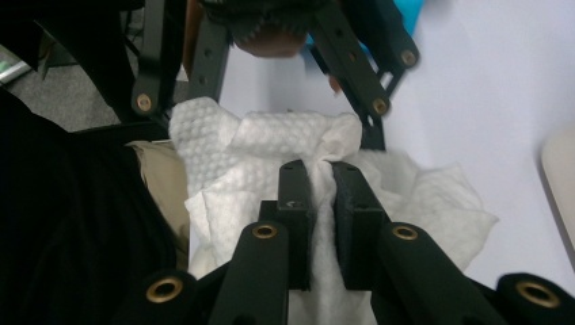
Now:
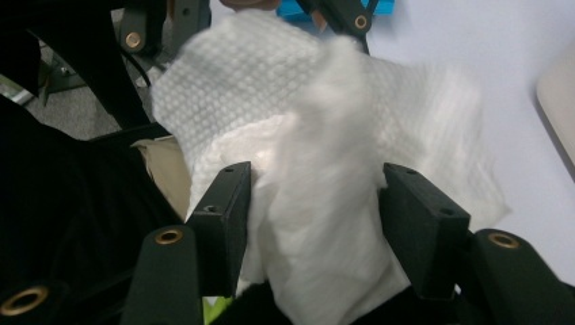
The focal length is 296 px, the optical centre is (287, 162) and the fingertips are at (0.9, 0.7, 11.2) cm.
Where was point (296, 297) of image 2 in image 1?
out of view
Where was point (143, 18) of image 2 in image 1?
[157, 81]
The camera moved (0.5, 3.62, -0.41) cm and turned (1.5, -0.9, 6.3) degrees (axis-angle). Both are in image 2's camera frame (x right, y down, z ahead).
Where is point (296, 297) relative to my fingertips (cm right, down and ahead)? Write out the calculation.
Same point in image 1: out of view, so can't triangulate
Estimated depth ≈ 8.6 cm
Right of the camera = (x − centre x) × depth / focal length = (296 − 287) × 8.6 / 296 = 0.3 cm
Down from the camera = (y − centre y) × depth / focal length = (297 − 162) × 8.6 / 296 = 3.9 cm
Offset = (right, down, depth) − fingertips = (0.3, 3.9, 8.6) − (0.9, 0.7, 11.2) = (-0.6, 3.2, -2.6) cm
Would the fingertips close on that exact spot? no
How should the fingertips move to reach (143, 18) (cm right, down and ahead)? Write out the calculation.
Same point in image 1: (157, 81)
Lens distortion: small
With the camera's turn undone = (157, 81) rotated by (-1.5, 0.9, -6.3) degrees = (156, 104)
Shift in y = 104 − 18 = 86 px
Pixels from centre = 104 − 162 = -58 px
Depth = (focal length × move down − pixels from centre × move ahead) / shift = (296 × 3.62 − (-58) × (-0.41)) / 86 = (1071.52 − 23.78) / 86 = 1047.74 / 86 = 12.2 cm
Right of the camera = (x − centre x) × depth / focal length = (143 − 287) × 12.2 / 296 = -5.9 cm
Down from the camera = (y − centre y) × depth / focal length = (18 − 162) × 12.2 / 296 = -5.9 cm
Offset = (right, down, depth) − fingertips = (-5.9, -5.9, 12.2) − (0.9, 0.7, 11.2) = (-6.8, -6.6, 1.0) cm
Would the fingertips close on that exact spot? no
